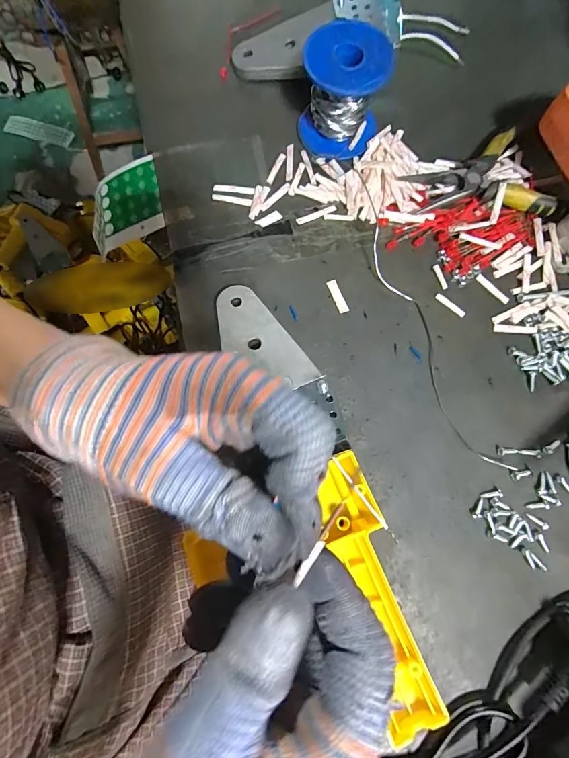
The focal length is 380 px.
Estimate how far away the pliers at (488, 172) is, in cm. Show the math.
Opposite edges: (399, 177), (557, 206)
True size parallel to the image plane ≈ 12.8 cm
Size in pixels = √((557 - 399)² + (206 - 177)²) = 161 px
Depth = focal length × true size / size in pixels = 380 × 12.8 / 161 = 30.2 cm
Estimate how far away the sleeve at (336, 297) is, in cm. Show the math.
Opposite edges: (329, 280), (345, 313)
True size parallel to the image plane ≈ 2.8 cm
Size in pixels = √((345 - 329)² + (313 - 280)²) = 37 px
Depth = focal length × true size / size in pixels = 380 × 2.8 / 37 = 28.8 cm
